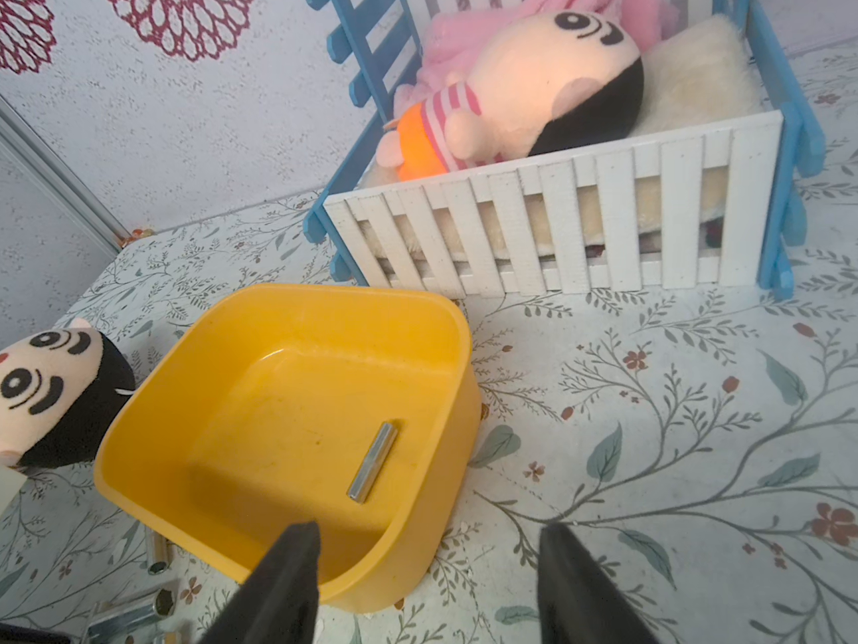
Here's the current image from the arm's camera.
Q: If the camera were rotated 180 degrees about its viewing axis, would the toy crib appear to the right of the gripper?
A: No.
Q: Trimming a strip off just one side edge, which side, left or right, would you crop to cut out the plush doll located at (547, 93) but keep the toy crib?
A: Left.
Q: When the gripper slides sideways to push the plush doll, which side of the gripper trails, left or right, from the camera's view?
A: Left.
